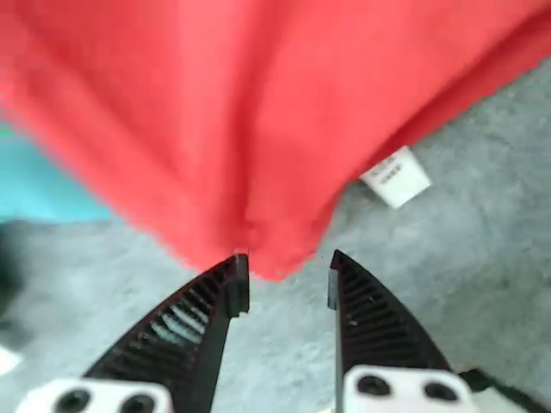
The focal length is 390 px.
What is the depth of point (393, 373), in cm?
7.7
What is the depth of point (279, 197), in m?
0.125
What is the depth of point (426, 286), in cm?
14.6
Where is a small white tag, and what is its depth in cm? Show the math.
Position in the image: (394, 177)
Edges: (376, 193), (419, 164)
Span in the image = sqrt((419 - 376)^2 + (193 - 164)^2) = 52 px
Actual span ≈ 1.7 cm
Distance from the camera = focal length * actual span / span in the image = 390 * 1.7 / 52 = 12.8 cm
